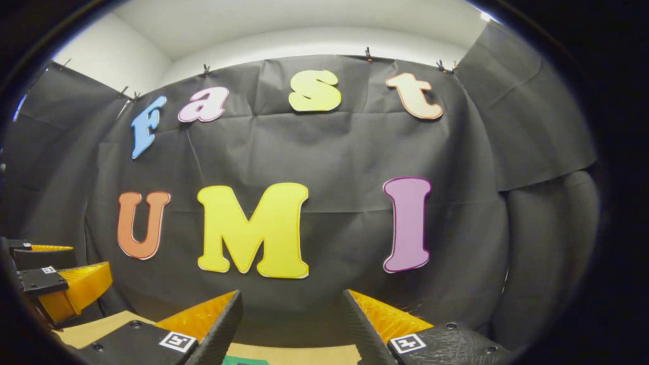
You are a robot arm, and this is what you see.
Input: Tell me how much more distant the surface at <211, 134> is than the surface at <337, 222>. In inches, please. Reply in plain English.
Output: Around 4.2 inches, I think.
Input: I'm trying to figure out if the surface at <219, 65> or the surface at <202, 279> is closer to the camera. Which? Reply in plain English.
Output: That's the surface at <202, 279>.
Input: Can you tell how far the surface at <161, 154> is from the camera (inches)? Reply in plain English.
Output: That's 24.4 inches.
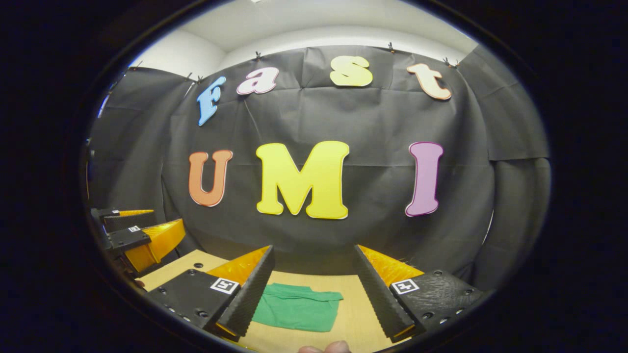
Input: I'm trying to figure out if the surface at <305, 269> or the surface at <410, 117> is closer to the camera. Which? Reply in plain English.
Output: That's the surface at <410, 117>.
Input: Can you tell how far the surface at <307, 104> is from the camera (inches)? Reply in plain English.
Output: That's 22.9 inches.
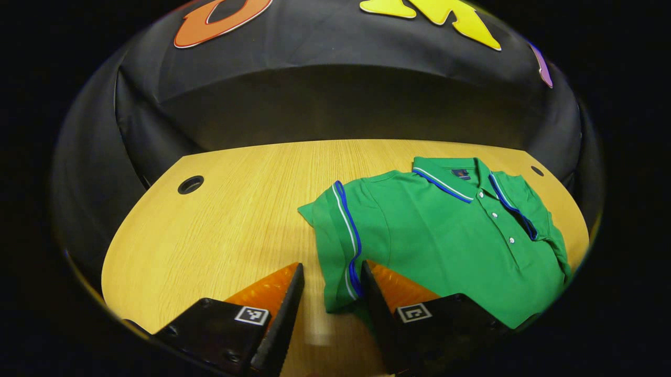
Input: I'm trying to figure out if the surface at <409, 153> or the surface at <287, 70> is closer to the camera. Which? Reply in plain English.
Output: That's the surface at <287, 70>.
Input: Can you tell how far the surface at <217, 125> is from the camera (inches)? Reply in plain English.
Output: That's 9.7 inches.
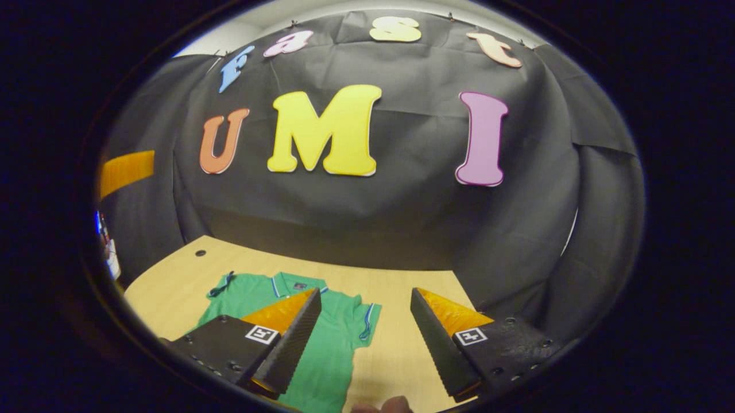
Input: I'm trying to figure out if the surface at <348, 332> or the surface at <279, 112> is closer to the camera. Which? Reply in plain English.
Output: That's the surface at <348, 332>.
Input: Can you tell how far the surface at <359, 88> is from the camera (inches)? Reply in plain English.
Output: That's 16.2 inches.
